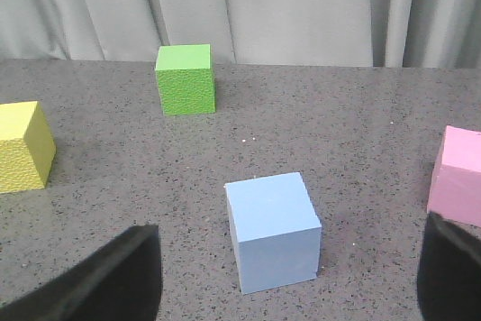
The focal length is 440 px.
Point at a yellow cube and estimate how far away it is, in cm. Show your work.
Pixel: (27, 142)
Edges: (27, 102), (27, 189)
Size in the image = 189 - 102 = 87 px
Real size: about 8.3 cm
Depth = focal length * real size / size in the image = 440 * 8.3 / 87 = 42.0 cm
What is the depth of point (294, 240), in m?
0.310
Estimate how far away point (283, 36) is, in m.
0.613
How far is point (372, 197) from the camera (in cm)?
41.7
